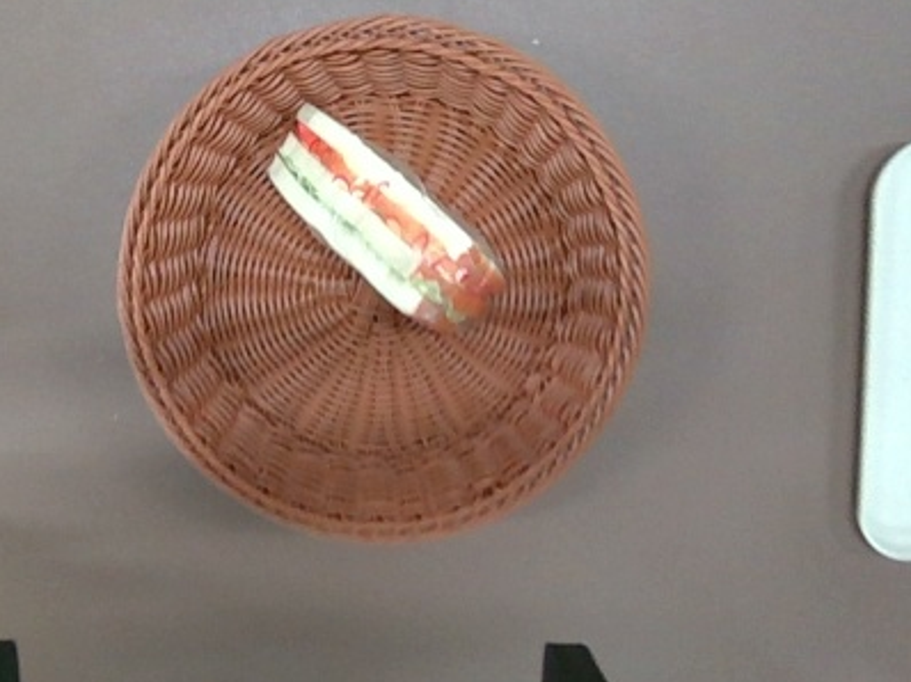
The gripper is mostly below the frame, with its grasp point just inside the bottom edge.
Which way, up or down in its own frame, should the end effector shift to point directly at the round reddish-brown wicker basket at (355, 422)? down
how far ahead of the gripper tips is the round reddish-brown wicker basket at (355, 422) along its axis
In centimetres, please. 38.8
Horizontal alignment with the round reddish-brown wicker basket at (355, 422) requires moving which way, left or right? right
